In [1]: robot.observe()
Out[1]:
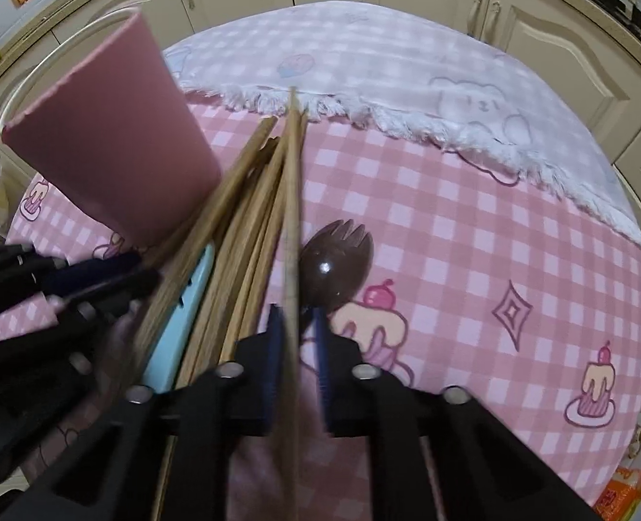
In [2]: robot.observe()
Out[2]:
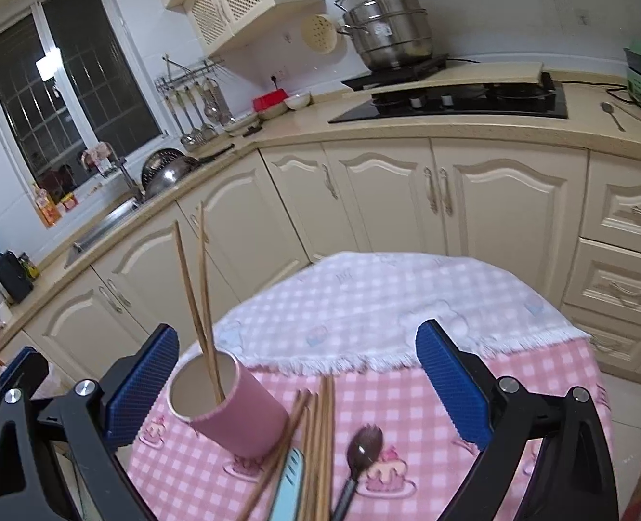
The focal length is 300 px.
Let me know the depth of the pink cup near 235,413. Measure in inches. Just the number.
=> 8.6
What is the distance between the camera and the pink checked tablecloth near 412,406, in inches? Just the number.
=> 10.3
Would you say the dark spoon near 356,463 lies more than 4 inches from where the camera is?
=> Yes
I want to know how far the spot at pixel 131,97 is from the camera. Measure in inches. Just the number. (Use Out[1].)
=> 3.3
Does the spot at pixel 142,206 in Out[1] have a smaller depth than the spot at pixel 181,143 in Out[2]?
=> Yes
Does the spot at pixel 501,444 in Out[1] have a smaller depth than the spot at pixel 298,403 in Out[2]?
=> Yes
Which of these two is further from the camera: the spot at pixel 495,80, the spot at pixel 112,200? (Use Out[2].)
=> spot at pixel 112,200
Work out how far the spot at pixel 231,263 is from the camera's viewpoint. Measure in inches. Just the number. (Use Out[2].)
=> 50.8
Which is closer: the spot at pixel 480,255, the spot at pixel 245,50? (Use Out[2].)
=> spot at pixel 480,255
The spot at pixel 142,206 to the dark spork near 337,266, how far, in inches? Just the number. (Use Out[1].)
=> 3.9
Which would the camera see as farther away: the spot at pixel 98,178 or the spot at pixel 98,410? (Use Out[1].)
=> spot at pixel 98,410
